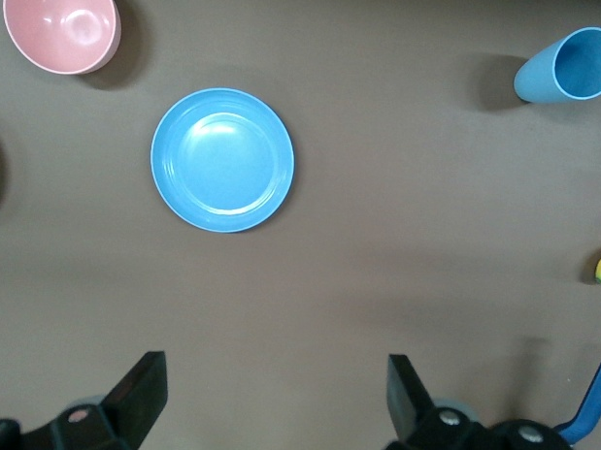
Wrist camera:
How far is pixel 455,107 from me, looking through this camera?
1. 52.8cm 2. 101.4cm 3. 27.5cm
1
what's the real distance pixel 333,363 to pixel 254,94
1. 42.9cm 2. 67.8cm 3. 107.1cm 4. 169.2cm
1
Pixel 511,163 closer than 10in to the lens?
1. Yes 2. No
2
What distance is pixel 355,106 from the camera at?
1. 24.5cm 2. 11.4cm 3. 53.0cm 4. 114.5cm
3
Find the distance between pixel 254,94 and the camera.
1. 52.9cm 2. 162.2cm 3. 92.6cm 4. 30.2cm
1
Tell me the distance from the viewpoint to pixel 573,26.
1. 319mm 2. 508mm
2
